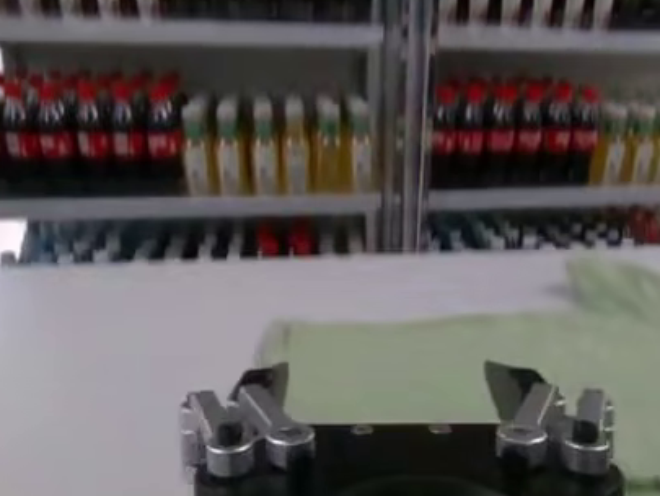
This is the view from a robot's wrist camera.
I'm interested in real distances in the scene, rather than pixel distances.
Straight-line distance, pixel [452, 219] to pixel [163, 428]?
approx. 119.3 cm
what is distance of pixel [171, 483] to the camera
approx. 36.3 cm
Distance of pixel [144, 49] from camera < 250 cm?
yes
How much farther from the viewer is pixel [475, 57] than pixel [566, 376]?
approx. 99.8 cm
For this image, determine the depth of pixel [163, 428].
approx. 41.3 cm
